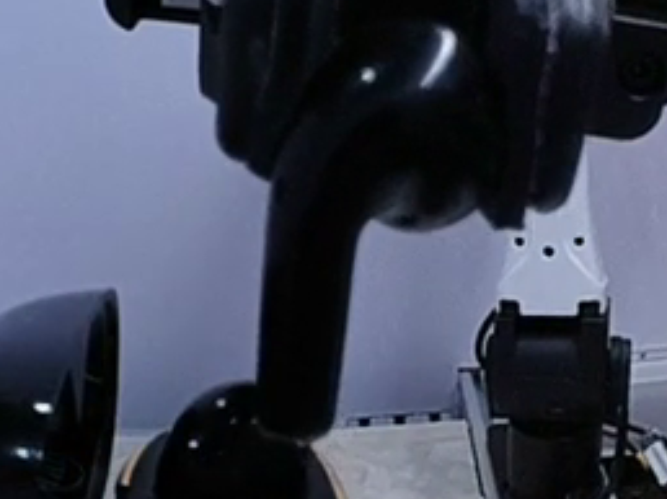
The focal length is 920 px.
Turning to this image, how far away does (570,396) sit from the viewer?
520 mm

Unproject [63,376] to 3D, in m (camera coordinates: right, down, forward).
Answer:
(-0.027, 0.013, 0.089)

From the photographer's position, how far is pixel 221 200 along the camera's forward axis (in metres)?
0.756

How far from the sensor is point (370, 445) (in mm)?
697

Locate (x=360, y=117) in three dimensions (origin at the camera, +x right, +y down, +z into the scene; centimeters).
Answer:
(0.2, -0.8, 5.7)

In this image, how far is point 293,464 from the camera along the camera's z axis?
0.275 feet

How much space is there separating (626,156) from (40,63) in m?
0.497

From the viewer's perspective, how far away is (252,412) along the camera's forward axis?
85 millimetres

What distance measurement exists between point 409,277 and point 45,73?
35.3cm

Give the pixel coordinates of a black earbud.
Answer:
[308,275]

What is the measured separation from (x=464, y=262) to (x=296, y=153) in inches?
28.48

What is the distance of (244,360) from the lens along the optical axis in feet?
2.630

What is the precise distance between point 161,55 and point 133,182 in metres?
0.110

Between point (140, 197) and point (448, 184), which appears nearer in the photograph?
point (448, 184)

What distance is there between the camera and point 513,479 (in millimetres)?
579

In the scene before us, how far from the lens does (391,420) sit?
2.542 ft

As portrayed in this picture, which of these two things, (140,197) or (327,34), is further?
(140,197)

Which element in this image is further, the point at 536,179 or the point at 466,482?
the point at 466,482
